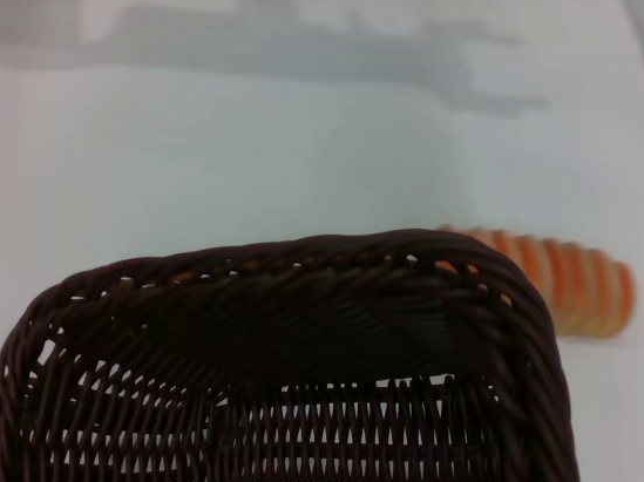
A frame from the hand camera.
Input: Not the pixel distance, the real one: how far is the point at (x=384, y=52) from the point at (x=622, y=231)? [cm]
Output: Around 22.2 centimetres.
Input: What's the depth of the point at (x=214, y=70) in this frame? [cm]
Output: Depth: 50.3 centimetres.
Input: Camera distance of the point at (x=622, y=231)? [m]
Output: I'd say 0.512 metres.
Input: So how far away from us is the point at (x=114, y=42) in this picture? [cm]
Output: The camera is 49.6 centimetres from the point at (x=114, y=42).
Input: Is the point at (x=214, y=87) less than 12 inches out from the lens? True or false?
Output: False.
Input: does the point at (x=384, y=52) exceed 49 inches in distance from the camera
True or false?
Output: False.
